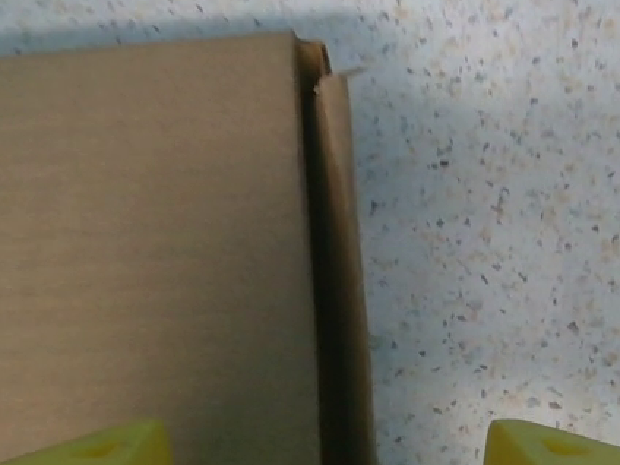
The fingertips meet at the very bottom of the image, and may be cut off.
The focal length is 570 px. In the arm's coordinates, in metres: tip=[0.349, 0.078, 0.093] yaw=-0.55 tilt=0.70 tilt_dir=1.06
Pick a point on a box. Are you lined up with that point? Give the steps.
Box: pixel (103, 237)
Spot straight below the gripper: (329, 435)
Gap right in the picture ≈ -0.050 m
Gap up in the picture ≈ 0.042 m
Picture right, in the arm's axes = (cos(yaw), sin(yaw)) = (cos(-0.55), sin(-0.55)) = (0.853, -0.523)
Picture up, in the arm's axes = (-sin(yaw), cos(yaw)) = (0.523, 0.853)
Move = gap right · picture right + gap up · picture up = -0.050 · (0.853, -0.523) + 0.042 · (0.523, 0.853) = (-0.021, 0.062) m
New position = tip + move = (0.349, 0.078) + (-0.021, 0.062) = (0.328, 0.140) m
Length of the move = √((-0.021)² + 0.062²) = 0.065 m
Lined up (within 0.02 m)? 0.065 ≥ 0.02, so no
